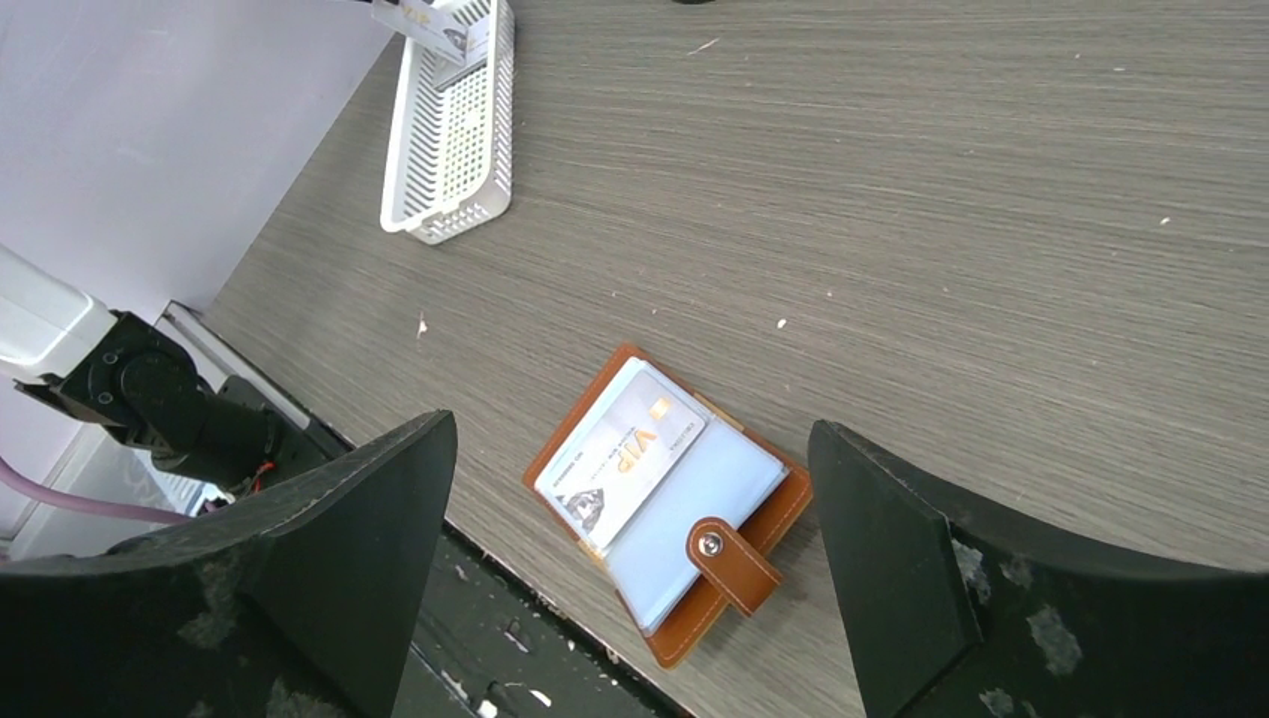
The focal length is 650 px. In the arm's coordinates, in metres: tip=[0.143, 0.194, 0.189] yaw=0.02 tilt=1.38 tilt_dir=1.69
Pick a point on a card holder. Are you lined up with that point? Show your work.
Card holder: at (729, 549)
Spot straight below the gripper: (821, 561)
Error right in the image ≈ -0.024 m
Error up in the image ≈ -0.002 m
Image right, in the arm's axes = (cos(yaw), sin(yaw)) = (cos(0.02), sin(0.02)) = (1.000, 0.020)
Image up, in the arm's axes = (-sin(yaw), cos(yaw)) = (-0.020, 1.000)
Move = error right · image right + error up · image up = -0.024 · (1.000, 0.020) + (-0.002) · (-0.020, 1.000) = (-0.024, -0.002) m
New position = tip + move = (0.143, 0.194) + (-0.024, -0.002) = (0.119, 0.192) m
Length of the move = √((-0.024)² + (-0.002)²) = 0.024 m
Lined up (within 0.02 m)? 0.024 ≥ 0.02, so no
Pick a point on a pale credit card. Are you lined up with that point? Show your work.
Pale credit card: at (623, 456)
Spot straight below the gripper: (821, 561)
Error right in the image ≈ -0.096 m
Error up in the image ≈ 0.061 m
Image right, in the arm's axes = (cos(yaw), sin(yaw)) = (cos(0.02), sin(0.02)) = (1.000, 0.020)
Image up, in the arm's axes = (-sin(yaw), cos(yaw)) = (-0.020, 1.000)
Move = error right · image right + error up · image up = -0.096 · (1.000, 0.020) + 0.061 · (-0.020, 1.000) = (-0.097, 0.059) m
New position = tip + move = (0.143, 0.194) + (-0.097, 0.059) = (0.046, 0.253) m
Length of the move = √((-0.097)² + 0.059²) = 0.114 m
Lined up (within 0.02 m)? 0.114 ≥ 0.02, so no
